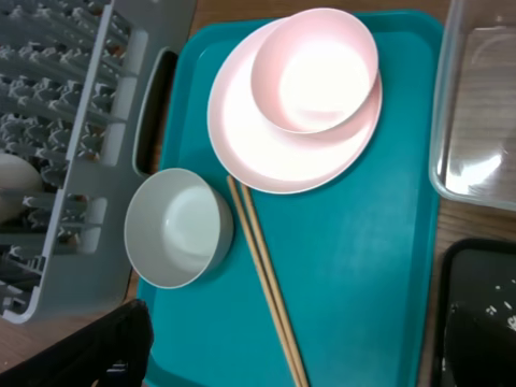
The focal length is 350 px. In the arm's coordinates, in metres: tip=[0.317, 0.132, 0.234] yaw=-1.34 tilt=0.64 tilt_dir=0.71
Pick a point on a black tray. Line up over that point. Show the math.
Black tray: pixel (485, 263)
Spot straight below the gripper: (382, 261)
Offset right in the image ≈ 0.085 m
Offset up in the image ≈ 0.000 m
Image right, in the arm's axes = (cos(yaw), sin(yaw)) = (cos(-1.34), sin(-1.34)) = (0.229, -0.973)
Image up, in the arm's axes = (-sin(yaw), cos(yaw)) = (0.973, 0.229)
Move = offset right × image right + offset up × image up = 0.085 × (0.229, -0.973) + 0.000 × (0.973, 0.229) = (0.019, -0.083) m
New position = tip + move = (0.317, 0.132) + (0.019, -0.083) = (0.336, 0.049) m
Distance to move = √(0.019² + (-0.083)²) = 0.085 m
Already lined up (within 0.02 m)? 0.085 ≥ 0.02, so no
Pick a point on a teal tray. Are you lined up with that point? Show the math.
Teal tray: pixel (350, 230)
Spot straight below the gripper: (382, 261)
Offset right in the image ≈ -0.029 m
Offset up in the image ≈ 0.028 m
Image right, in the arm's axes = (cos(yaw), sin(yaw)) = (cos(-1.34), sin(-1.34)) = (0.229, -0.973)
Image up, in the arm's axes = (-sin(yaw), cos(yaw)) = (0.973, 0.229)
Move = offset right × image right + offset up × image up = -0.029 × (0.229, -0.973) + 0.028 × (0.973, 0.229) = (0.021, 0.035) m
New position = tip + move = (0.317, 0.132) + (0.021, 0.035) = (0.338, 0.167) m
Distance to move = √(0.021² + 0.035²) = 0.041 m
Lined up (within 0.02 m)? 0.041 ≥ 0.02, so no
